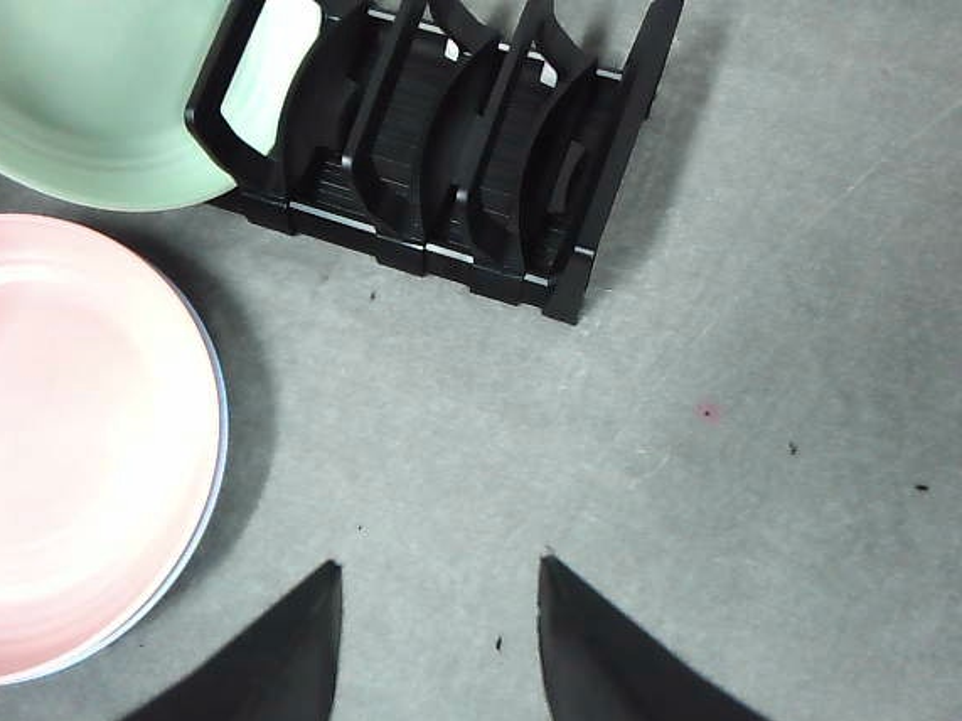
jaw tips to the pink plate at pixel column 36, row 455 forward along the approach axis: 21.2 centimetres.
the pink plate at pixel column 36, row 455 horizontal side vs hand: Left.
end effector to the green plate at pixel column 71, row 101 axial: 23.9 centimetres.
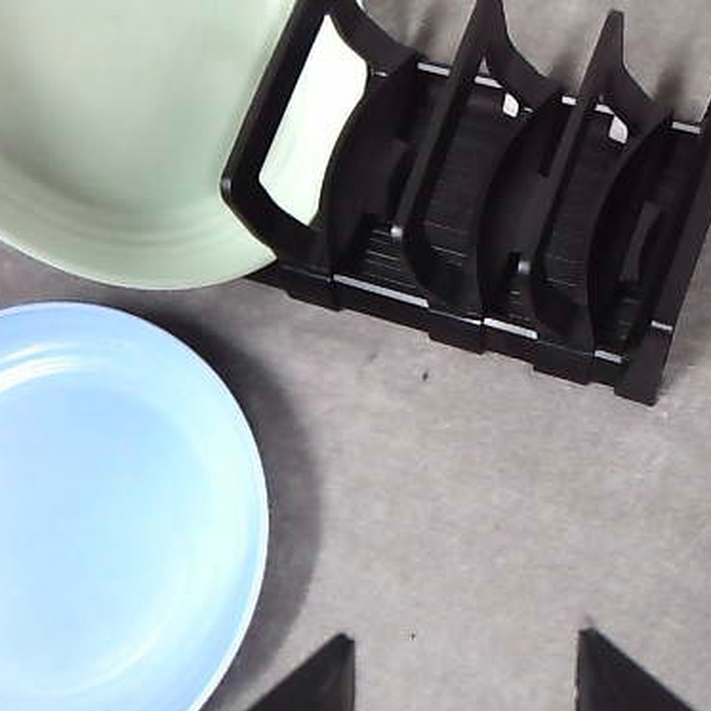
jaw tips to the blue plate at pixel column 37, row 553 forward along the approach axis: 21.6 centimetres.
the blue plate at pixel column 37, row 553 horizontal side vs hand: Left.
